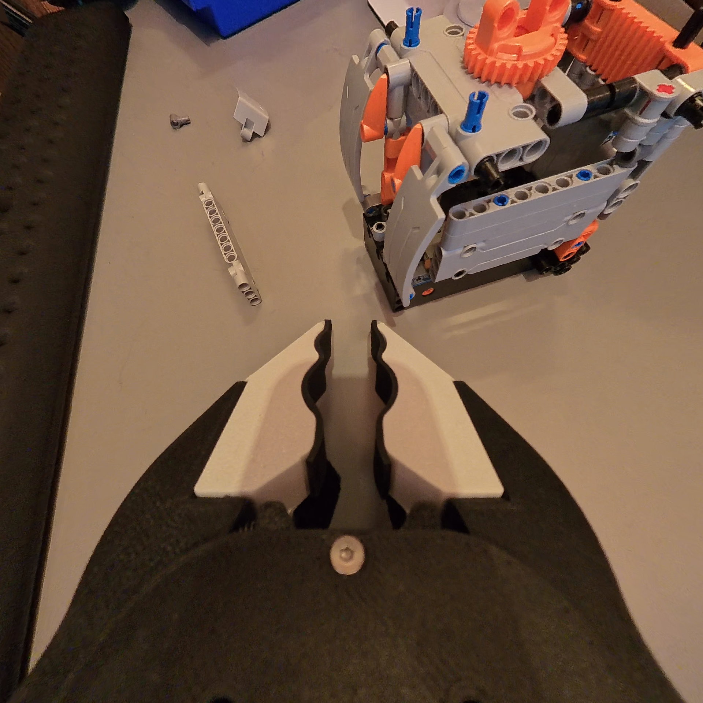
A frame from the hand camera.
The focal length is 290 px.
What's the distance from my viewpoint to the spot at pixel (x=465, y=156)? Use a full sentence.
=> From where the picture was taken, the spot at pixel (x=465, y=156) is about 0.087m away.
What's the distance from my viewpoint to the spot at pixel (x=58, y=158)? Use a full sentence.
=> From where the picture was taken, the spot at pixel (x=58, y=158) is about 0.222m away.
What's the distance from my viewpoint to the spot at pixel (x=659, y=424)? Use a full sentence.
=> From where the picture was taken, the spot at pixel (x=659, y=424) is about 0.142m away.
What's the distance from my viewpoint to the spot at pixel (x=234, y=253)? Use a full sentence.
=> From where the picture was taken, the spot at pixel (x=234, y=253) is about 0.175m away.
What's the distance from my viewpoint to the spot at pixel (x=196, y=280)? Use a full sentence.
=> From where the picture was taken, the spot at pixel (x=196, y=280) is about 0.198m away.
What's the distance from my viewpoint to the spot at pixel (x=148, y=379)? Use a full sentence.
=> From where the picture was taken, the spot at pixel (x=148, y=379) is about 0.176m away.
